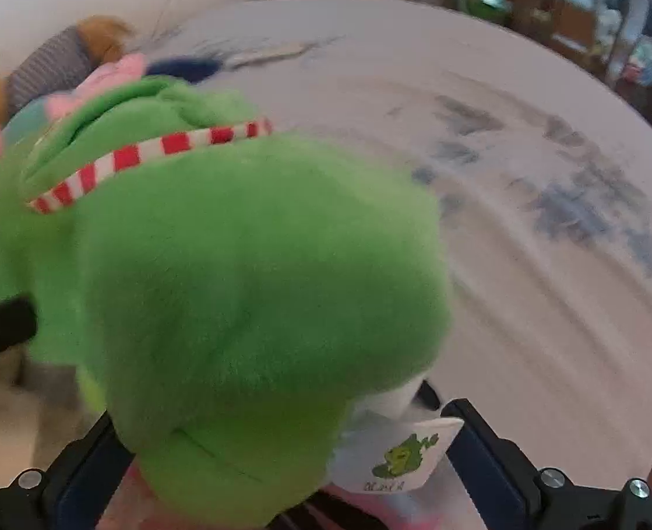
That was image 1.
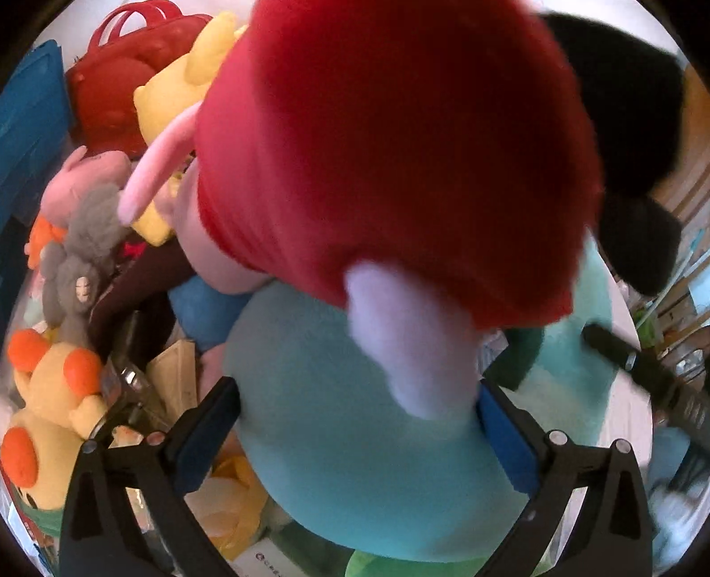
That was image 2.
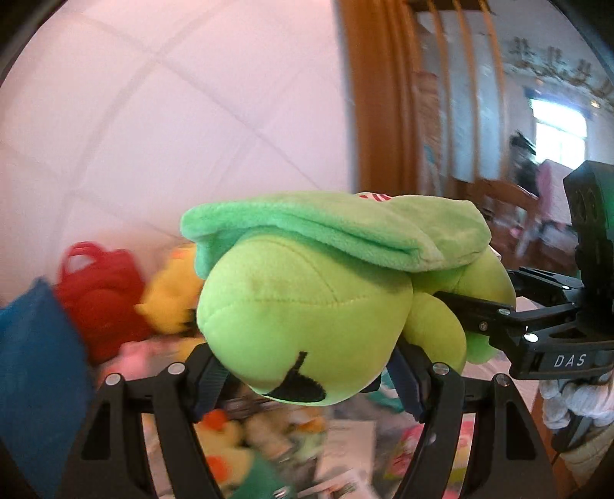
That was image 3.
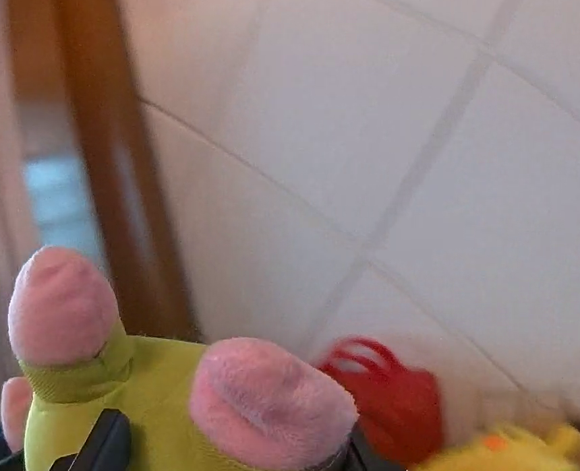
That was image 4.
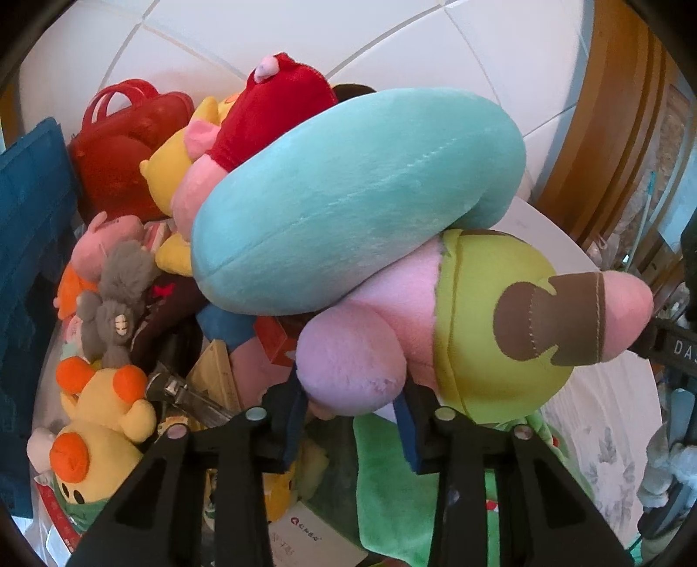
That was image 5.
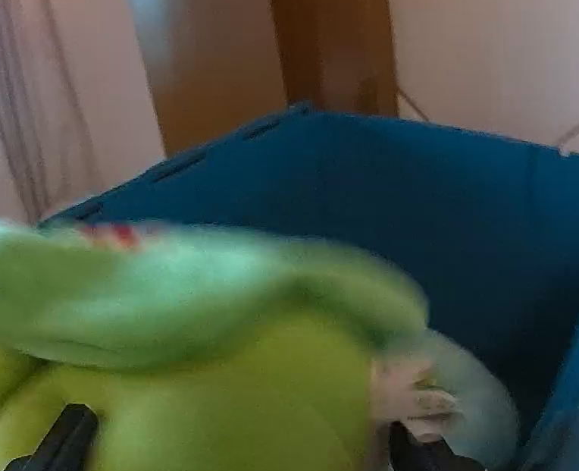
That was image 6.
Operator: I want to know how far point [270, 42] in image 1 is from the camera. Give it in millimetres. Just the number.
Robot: 420
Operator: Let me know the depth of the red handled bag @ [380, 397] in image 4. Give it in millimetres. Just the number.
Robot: 621
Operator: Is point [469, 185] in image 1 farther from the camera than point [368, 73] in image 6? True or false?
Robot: False.
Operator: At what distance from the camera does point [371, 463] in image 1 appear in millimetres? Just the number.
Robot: 87
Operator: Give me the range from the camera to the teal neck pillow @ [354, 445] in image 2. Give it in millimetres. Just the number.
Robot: 84
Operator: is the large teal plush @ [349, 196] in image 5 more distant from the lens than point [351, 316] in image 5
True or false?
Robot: False.
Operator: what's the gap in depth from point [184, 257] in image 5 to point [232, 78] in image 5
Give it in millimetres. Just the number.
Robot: 132
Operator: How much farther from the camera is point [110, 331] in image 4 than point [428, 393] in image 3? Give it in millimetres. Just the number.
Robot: 47
